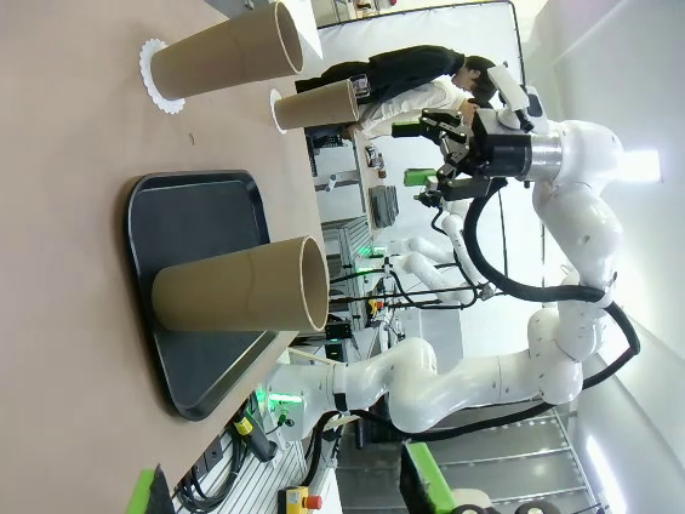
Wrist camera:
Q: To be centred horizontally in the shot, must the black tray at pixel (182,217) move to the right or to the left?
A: right
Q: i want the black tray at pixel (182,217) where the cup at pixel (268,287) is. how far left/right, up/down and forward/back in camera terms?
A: right: 4.0 inches, then down: 3.2 inches, then back: 4.5 inches
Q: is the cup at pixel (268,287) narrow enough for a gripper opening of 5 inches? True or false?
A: true
